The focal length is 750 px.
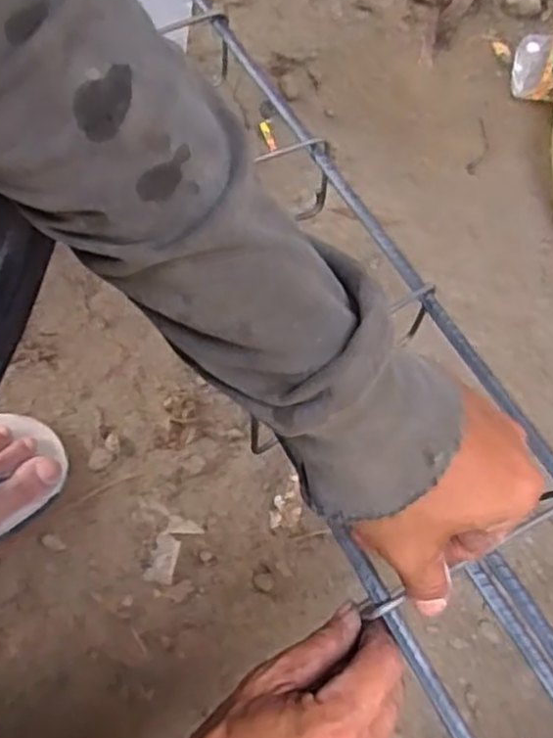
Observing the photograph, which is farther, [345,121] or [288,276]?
[345,121]

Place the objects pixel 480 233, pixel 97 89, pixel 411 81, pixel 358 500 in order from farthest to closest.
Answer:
pixel 411 81 > pixel 480 233 > pixel 358 500 > pixel 97 89

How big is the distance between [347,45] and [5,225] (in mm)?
729

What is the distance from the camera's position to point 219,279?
0.249m

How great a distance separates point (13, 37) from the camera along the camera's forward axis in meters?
0.208

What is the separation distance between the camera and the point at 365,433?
274 millimetres

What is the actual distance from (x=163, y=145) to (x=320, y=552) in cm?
43.3

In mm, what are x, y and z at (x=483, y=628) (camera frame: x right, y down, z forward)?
(162, 203, 585)

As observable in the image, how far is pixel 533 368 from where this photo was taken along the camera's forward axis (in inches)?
27.33

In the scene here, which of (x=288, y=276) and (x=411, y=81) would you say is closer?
(x=288, y=276)

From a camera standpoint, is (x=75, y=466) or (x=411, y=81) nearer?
(x=75, y=466)

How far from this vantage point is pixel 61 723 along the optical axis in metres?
0.558

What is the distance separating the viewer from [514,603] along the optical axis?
1.226ft

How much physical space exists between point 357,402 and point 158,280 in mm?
81

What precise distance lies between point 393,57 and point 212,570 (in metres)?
0.627

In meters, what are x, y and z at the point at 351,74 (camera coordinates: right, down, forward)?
(0.087, -0.339, 0.868)

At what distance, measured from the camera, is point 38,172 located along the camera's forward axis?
228 mm

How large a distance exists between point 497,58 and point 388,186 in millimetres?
242

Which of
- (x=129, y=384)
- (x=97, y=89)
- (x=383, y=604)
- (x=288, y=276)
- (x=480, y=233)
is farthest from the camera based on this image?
(x=480, y=233)

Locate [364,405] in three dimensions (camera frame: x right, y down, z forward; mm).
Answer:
(31, 13, 265)

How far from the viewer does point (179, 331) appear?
0.902 ft

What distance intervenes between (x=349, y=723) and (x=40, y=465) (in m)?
0.371

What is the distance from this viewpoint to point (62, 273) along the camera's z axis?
0.730 m
